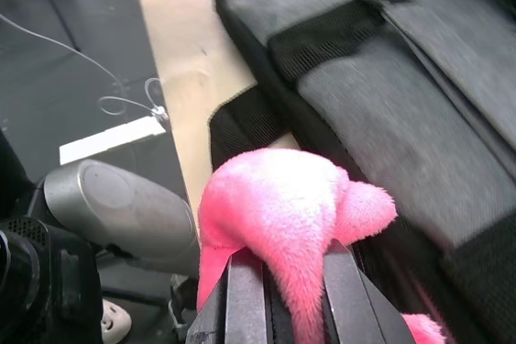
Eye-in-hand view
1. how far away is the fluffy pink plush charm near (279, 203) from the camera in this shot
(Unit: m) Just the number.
0.076
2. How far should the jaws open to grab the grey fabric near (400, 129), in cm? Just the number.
4.3
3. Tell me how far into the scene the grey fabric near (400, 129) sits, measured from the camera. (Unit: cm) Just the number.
14.3
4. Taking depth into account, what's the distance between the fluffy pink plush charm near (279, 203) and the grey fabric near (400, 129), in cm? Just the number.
9.1
